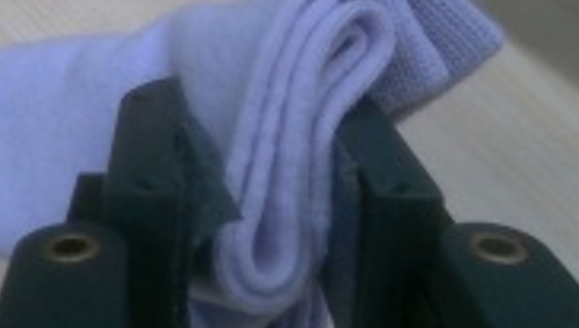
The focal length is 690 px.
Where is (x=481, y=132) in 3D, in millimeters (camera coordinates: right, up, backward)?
(51, 9, -199)

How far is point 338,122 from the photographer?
8.9 cm

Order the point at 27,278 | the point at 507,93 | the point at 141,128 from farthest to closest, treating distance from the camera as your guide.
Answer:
the point at 507,93
the point at 141,128
the point at 27,278

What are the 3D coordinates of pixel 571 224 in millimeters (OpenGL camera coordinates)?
(70, -15, -191)

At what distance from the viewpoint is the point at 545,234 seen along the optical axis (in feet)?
0.623

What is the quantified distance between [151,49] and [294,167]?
32mm

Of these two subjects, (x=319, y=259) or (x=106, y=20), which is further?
(x=106, y=20)

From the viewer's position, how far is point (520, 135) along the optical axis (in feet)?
0.654

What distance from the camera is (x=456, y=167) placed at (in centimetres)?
19.5

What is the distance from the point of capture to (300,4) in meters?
0.088

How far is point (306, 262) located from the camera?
0.286ft

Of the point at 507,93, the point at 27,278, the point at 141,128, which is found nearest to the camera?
the point at 27,278

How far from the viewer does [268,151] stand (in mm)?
84

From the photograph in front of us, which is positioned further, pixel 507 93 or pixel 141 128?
pixel 507 93

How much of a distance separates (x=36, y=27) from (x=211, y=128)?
0.452ft

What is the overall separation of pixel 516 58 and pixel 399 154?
0.455ft

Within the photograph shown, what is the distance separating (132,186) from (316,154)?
1.02 inches

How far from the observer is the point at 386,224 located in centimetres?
7.5

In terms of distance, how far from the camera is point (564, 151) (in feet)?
0.652

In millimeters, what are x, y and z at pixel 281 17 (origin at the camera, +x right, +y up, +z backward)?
(-1, 19, -87)

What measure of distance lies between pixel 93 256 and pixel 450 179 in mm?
142

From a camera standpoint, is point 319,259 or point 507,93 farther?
point 507,93
